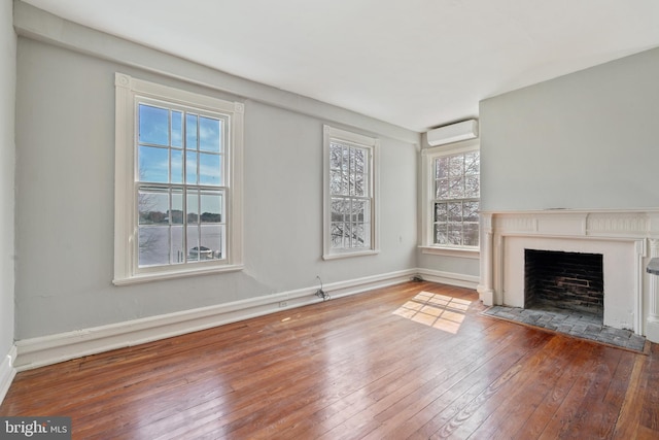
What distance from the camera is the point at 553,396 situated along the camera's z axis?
202cm

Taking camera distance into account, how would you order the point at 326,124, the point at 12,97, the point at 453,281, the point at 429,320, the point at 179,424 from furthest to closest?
the point at 453,281
the point at 326,124
the point at 429,320
the point at 12,97
the point at 179,424

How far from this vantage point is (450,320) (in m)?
3.49

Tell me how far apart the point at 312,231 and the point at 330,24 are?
243cm

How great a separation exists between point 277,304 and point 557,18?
152 inches

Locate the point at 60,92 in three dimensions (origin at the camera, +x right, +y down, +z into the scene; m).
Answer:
(-2.21, -1.05, 2.52)

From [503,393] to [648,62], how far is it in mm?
3458

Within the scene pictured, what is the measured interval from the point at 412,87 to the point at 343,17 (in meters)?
1.59

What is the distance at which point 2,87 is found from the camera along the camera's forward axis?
2.02m

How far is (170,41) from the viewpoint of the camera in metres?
2.80

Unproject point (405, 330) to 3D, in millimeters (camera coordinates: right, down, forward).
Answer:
(786, 1145, 3201)

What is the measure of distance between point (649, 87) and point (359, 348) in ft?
12.3

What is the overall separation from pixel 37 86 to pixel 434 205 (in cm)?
540

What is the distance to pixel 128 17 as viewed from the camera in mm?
2459

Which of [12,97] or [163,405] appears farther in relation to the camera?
[12,97]

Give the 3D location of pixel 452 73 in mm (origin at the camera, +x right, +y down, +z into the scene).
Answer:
(1365, -1622, 3418)

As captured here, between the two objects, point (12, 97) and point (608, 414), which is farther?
point (12, 97)

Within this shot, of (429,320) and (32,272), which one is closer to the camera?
(32,272)

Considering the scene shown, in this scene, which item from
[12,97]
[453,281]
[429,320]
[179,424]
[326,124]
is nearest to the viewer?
[179,424]

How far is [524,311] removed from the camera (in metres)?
3.76

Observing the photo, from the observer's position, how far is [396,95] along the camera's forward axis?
13.2 ft

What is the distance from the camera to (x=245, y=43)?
2832 mm

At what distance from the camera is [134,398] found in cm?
200
